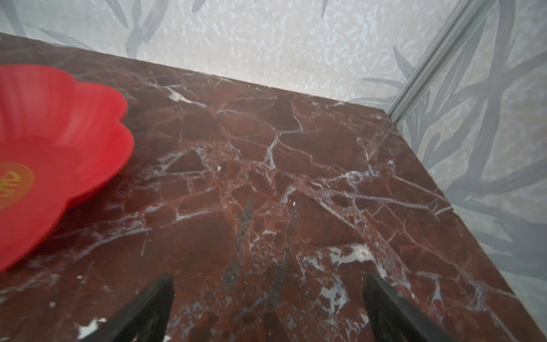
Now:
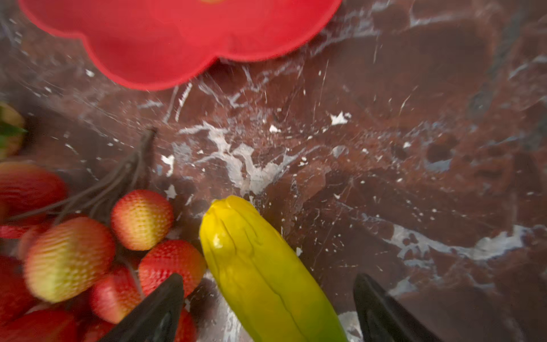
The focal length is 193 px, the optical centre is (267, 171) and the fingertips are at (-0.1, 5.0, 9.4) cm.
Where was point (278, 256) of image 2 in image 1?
out of view
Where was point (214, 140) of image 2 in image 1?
out of view
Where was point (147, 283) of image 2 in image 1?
out of view
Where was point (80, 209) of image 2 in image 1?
out of view
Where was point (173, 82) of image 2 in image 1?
out of view
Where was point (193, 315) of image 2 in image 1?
out of view
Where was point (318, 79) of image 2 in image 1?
[75, 284]
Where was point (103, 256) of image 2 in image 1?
out of view
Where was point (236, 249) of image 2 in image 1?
out of view
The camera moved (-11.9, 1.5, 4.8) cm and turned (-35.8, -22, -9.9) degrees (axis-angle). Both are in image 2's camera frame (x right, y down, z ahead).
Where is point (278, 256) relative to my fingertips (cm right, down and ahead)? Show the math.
In image 1: out of view, so can't triangulate
Depth ≈ 10.3 cm
Right of the camera ≈ 0.6 cm
Down from the camera ≈ 4.3 cm
From the fingertips = (right, down, depth) - fingertips = (0.6, 4.3, 10.3) - (-0.1, 5.0, 9.4) = (0.7, -0.7, 0.9) cm
Between the fingers? maybe
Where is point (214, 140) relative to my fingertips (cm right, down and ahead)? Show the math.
In image 1: out of view, so can't triangulate
Depth ≈ 15.6 cm
Right of the camera = (x - centre x) * depth / focal length = (214 - 267) * 15.6 / 193 = -4.3 cm
Down from the camera = (y - centre y) * depth / focal length = (140 - 171) * 15.6 / 193 = -2.5 cm
From the fingertips = (right, down, depth) - fingertips = (-4.3, -2.5, 15.6) - (-0.1, 5.0, 9.4) = (-4.2, -7.5, 6.2) cm
Between the fingers? no
